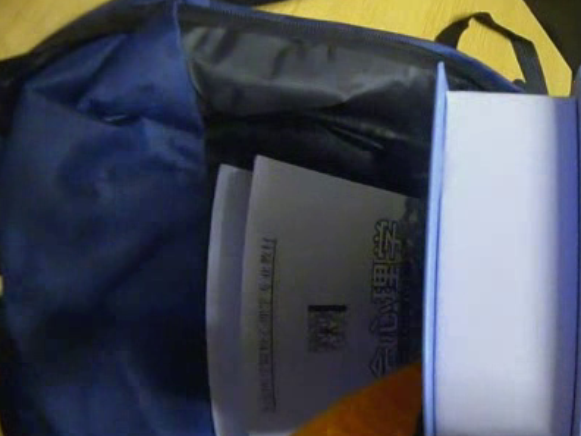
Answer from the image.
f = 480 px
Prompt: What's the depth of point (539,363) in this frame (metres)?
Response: 0.097 metres

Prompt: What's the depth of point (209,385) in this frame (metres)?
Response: 0.207 metres

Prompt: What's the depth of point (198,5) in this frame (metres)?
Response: 0.180 metres

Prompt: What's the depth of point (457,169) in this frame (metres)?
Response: 0.110 metres

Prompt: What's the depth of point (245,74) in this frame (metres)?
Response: 0.194 metres

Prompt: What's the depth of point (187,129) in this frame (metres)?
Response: 0.194 metres

